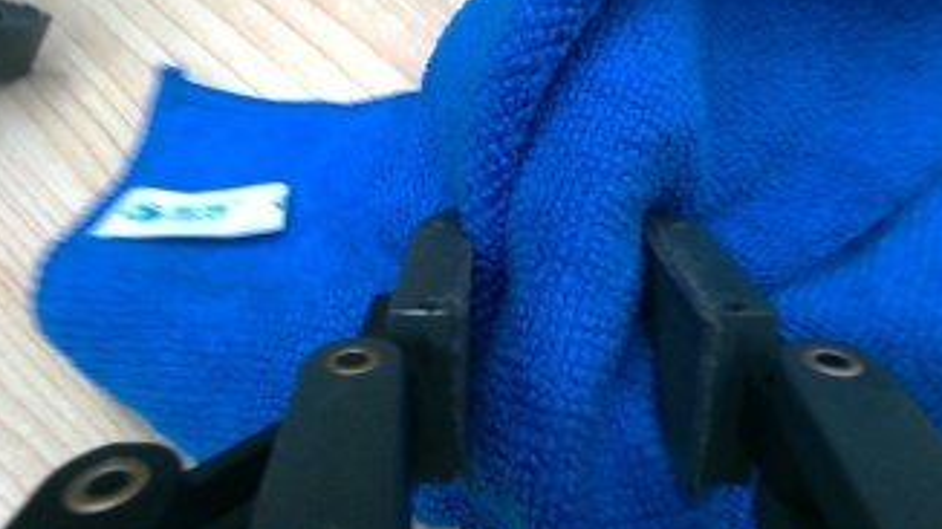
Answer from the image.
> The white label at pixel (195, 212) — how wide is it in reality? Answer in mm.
11 millimetres.
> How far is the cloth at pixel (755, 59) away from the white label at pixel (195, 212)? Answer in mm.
116 millimetres.
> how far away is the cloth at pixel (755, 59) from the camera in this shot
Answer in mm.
103 millimetres.
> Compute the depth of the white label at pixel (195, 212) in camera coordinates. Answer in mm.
136 millimetres.
